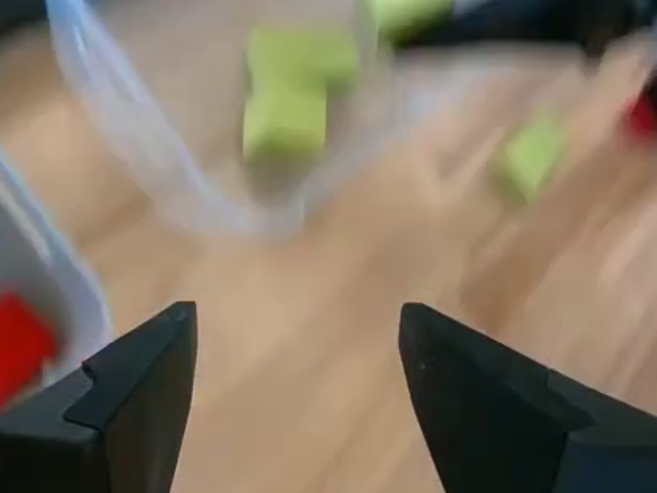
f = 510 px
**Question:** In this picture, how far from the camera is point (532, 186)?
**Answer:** Somewhere near 345 mm.

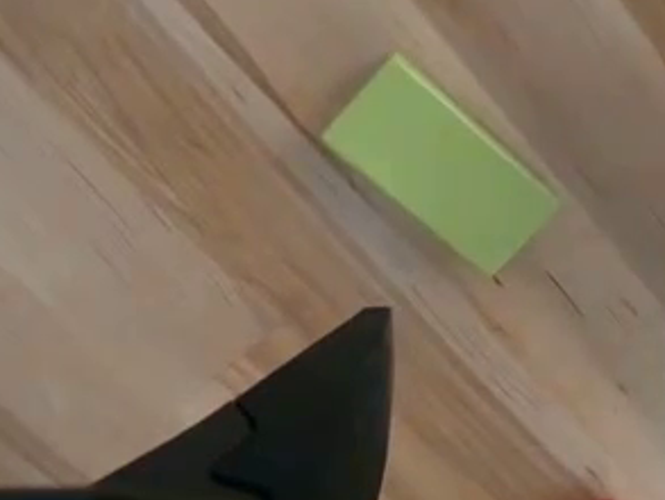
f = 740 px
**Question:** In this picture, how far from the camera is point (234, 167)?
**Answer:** Somewhere near 213 mm.

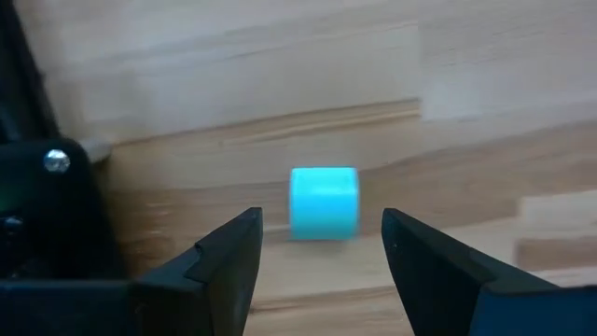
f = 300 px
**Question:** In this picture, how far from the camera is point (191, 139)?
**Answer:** Somewhere near 142 mm.

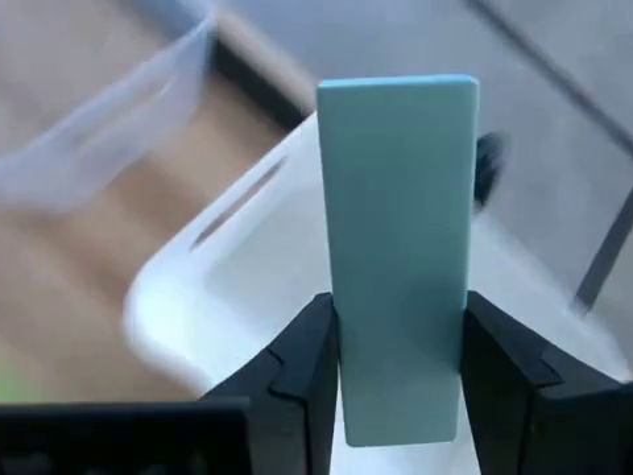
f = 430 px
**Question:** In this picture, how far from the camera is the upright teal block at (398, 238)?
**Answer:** Somewhere near 83 mm.

